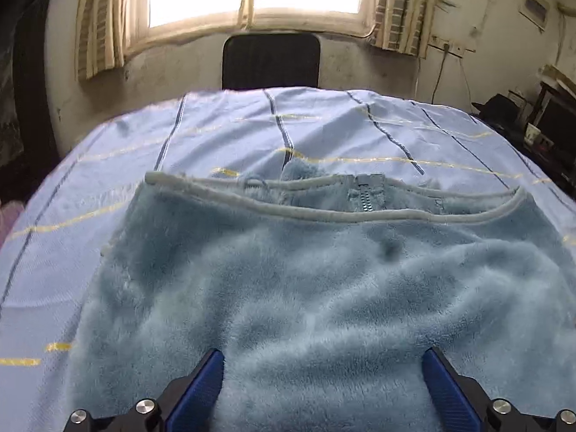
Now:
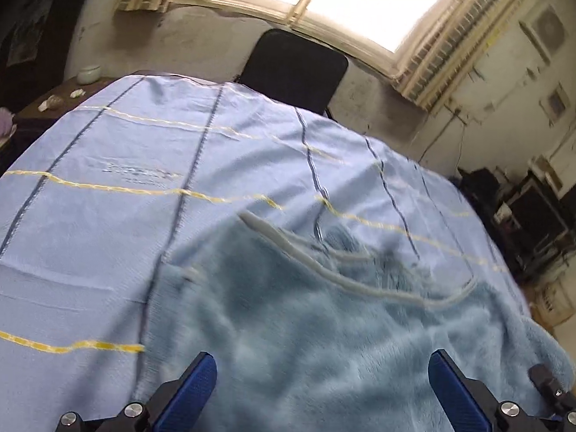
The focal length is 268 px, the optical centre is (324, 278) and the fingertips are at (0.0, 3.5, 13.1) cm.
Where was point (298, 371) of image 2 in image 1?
[220, 336]
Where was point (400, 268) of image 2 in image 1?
[385, 183]
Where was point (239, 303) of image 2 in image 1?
[150, 266]
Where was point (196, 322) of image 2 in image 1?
[99, 292]
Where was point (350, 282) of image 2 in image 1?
[304, 210]
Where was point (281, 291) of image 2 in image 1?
[200, 242]
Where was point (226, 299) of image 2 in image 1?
[134, 265]
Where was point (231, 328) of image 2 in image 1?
[139, 294]
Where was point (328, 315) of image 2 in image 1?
[267, 258]
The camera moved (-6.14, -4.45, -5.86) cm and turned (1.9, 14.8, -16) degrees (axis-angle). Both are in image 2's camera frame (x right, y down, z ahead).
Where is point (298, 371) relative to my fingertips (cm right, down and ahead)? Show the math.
In image 1: (220, 336)
Lens distortion: small
Corrected for the turn = (220, 336) rotated by (-1.9, -14.8, 16) degrees = (113, 308)
Disparity in x = 113 − 298 = -185 px
Pixels from centre = 113 − 324 = -211 px
Depth = (focal length × move right − pixels from centre × move ahead) ÷ disparity = (268 × (-6.14) − (-211) × (-5.86)) ÷ (-185) = (-1645.52 − 1236.46) ÷ (-185) = -2881.98 ÷ (-185) = 15.6 cm
Right of the camera ≈ -1.6 cm
Down from the camera ≈ 5.7 cm
Offset = (right, down, depth) − fingertips = (-1.6, 5.7, 15.6) − (0.0, 3.5, 13.1) = (-1.6, 2.2, 2.5) cm
Between the fingers? no
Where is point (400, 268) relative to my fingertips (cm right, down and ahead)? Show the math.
In image 1: (385, 183)
Lens distortion: small
Corrected for the turn = (385, 183) rotated by (-1.9, -14.8, 16) degrees = (337, 206)
Disparity in x = 337 − 400 = -63 px
Pixels from centre = 337 − 324 = 13 px
Depth = (focal length × move right − pixels from centre × move ahead) ÷ disparity = (268 × (-6.14) − 13 × (-5.86)) ÷ (-63) = (-1645.52 − (-76.18)) ÷ (-63) = -1569.34 ÷ (-63) = 24.9 cm
Right of the camera ≈ 7.3 cm
Down from the camera ≈ -1.0 cm
Offset = (right, down, depth) − fingertips = (7.3, -1.0, 24.9) − (0.0, 3.5, 13.1) = (7.3, -4.5, 11.8) cm
Between the fingers? no
